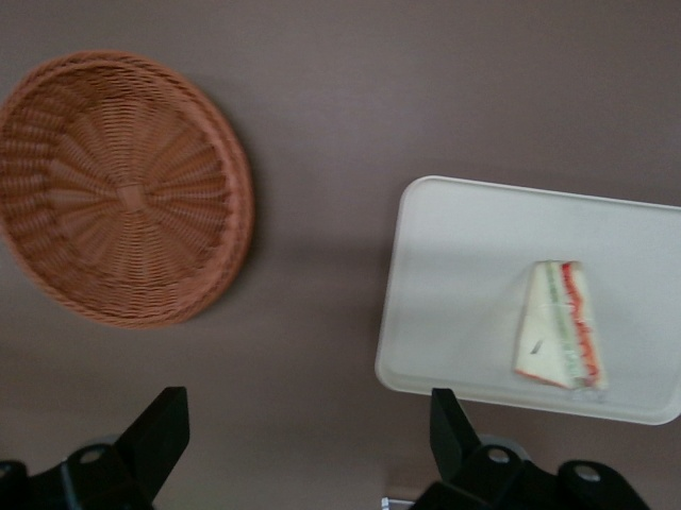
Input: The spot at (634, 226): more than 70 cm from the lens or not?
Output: No.
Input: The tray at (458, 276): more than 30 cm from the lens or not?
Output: Yes.
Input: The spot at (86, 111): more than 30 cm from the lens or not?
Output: Yes.
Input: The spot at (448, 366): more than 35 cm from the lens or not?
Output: Yes.
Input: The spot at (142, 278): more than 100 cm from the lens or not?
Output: No.
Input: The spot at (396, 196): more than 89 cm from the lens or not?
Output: No.
